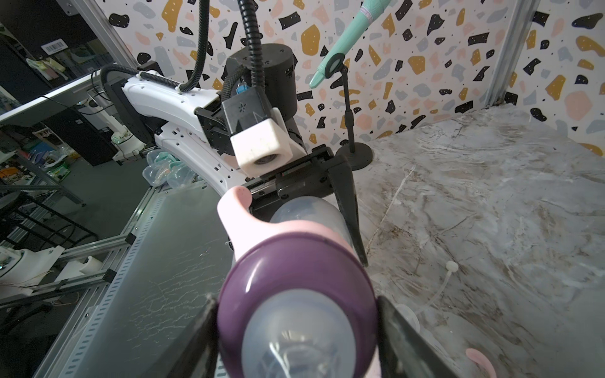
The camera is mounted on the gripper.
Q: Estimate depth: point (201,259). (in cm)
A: 56.4 centimeters.
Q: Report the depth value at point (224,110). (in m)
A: 0.138 meters.
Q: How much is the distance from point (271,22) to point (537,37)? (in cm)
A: 68.8 centimeters.
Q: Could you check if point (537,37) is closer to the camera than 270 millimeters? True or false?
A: False.
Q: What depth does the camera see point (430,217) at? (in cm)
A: 46.9 centimeters.
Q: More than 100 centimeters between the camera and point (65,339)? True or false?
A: False.
